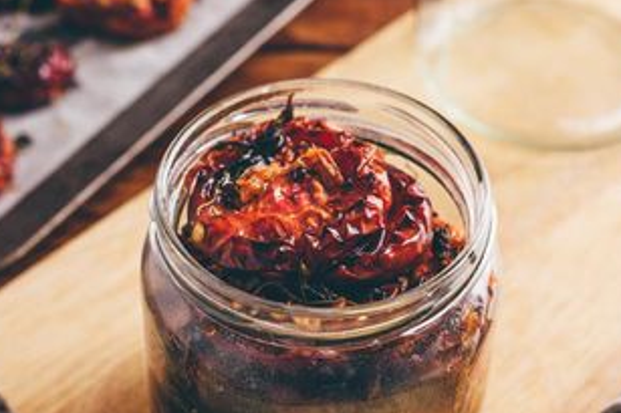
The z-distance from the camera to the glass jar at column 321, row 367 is 0.423 metres.
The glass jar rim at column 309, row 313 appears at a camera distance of 0.409 metres.
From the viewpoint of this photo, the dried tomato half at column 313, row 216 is 0.421 metres away.
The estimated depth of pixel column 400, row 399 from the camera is 0.430 metres.
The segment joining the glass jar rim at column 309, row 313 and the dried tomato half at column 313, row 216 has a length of 0.023 metres.
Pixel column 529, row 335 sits 0.518 metres from the camera.
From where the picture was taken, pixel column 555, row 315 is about 0.522 metres away.
